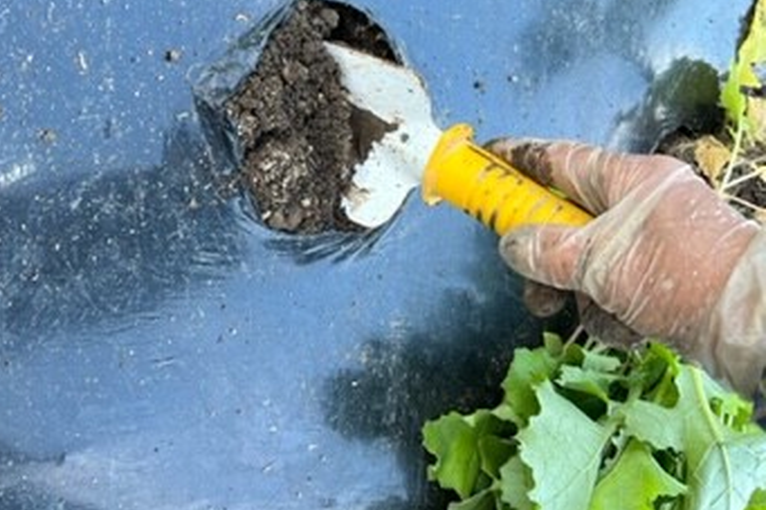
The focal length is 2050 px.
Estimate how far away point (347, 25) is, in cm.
105.2
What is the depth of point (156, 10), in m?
0.979
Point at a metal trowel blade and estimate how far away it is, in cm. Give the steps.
Location: (385, 133)
Edges: (380, 59), (387, 221)
Apparent size = √((387 − 380)² + (221 − 59)²) = 162 px
Real size ≈ 8.2 cm
Distance = focal length × real size / apparent size = 2050 × 8.2 / 162 = 103.8 cm
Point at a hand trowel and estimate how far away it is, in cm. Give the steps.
Location: (430, 156)
Edges: (324, 46), (587, 223)
Apparent size = √((587 − 324)² + (223 − 46)²) = 317 px
Real size ≈ 16.1 cm
Distance = focal length × real size / apparent size = 2050 × 16.1 / 317 = 104.1 cm
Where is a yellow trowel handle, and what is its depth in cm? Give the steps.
Location: (490, 187)
Edges: (430, 158), (587, 223)
Apparent size = √((587 − 430)² + (223 − 158)²) = 170 px
Real size ≈ 8.2 cm
Distance = focal length × real size / apparent size = 2050 × 8.2 / 170 = 98.9 cm
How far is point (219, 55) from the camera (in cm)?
99.6
